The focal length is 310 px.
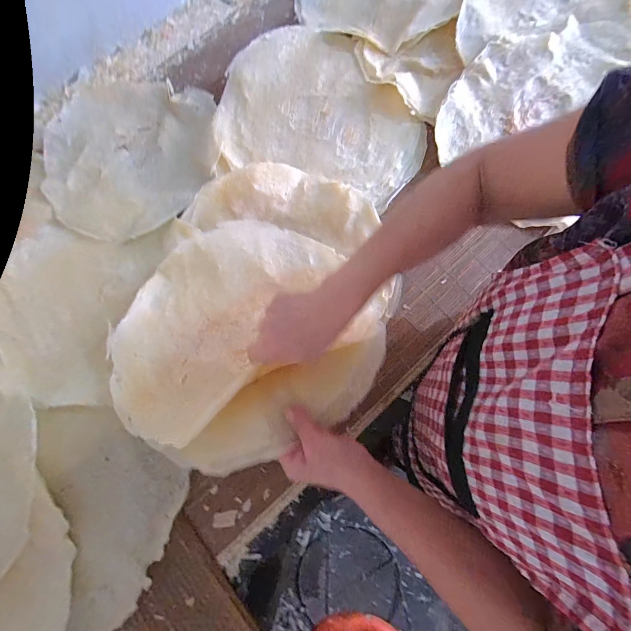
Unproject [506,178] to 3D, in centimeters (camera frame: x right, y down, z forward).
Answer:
(17.2, -12.3, 27.7)

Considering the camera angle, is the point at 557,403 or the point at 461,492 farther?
the point at 461,492

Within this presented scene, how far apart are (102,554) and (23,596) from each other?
10.1 centimetres

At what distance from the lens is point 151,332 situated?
0.449 metres

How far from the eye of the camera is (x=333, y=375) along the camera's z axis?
0.369 meters

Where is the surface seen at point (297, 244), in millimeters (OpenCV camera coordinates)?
(-29, -116, 501)

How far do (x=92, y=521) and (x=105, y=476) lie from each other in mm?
51

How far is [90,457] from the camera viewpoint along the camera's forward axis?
412 millimetres

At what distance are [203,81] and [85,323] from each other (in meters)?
0.538

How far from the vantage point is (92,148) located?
1.877 feet

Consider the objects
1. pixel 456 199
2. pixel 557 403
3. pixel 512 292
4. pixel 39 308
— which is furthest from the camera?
pixel 39 308

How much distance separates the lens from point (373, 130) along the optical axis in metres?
0.554

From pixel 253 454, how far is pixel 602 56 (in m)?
0.843

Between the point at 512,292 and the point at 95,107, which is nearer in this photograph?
the point at 512,292

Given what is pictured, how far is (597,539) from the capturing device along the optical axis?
16.9 cm

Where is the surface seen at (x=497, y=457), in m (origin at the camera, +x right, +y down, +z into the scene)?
(0.137, 0.107, 0.232)

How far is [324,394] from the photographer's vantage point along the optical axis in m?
0.359

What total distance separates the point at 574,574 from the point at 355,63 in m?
0.758

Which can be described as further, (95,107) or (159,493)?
(95,107)

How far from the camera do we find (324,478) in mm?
308

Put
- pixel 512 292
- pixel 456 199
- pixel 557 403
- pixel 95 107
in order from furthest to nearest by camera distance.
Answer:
pixel 95 107, pixel 456 199, pixel 512 292, pixel 557 403

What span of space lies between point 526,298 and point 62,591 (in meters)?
0.609

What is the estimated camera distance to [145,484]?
1.335 feet
